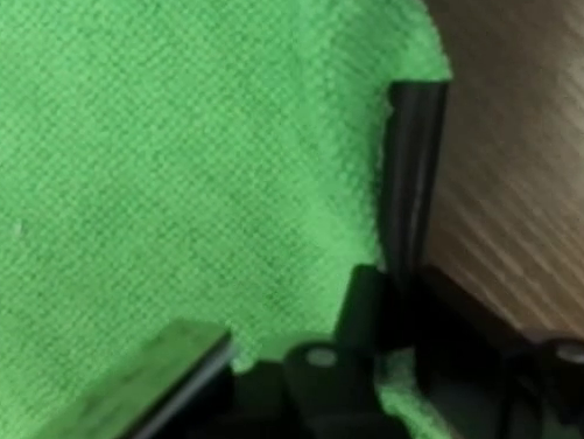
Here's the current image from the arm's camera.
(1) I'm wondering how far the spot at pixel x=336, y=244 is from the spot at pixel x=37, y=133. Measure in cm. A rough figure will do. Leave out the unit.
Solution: 7
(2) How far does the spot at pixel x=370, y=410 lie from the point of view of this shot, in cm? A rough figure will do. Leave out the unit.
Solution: 11
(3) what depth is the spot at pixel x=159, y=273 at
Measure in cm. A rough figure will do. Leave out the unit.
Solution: 19
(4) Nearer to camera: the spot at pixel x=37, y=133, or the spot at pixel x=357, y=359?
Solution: spot at pixel x=357, y=359
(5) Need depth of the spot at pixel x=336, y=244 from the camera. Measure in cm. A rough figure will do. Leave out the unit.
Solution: 18
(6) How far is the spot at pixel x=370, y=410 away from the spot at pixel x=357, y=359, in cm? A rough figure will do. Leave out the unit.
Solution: 2
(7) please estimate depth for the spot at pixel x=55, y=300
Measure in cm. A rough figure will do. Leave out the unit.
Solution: 19
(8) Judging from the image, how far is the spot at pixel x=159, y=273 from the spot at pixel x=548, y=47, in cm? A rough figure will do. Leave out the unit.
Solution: 10
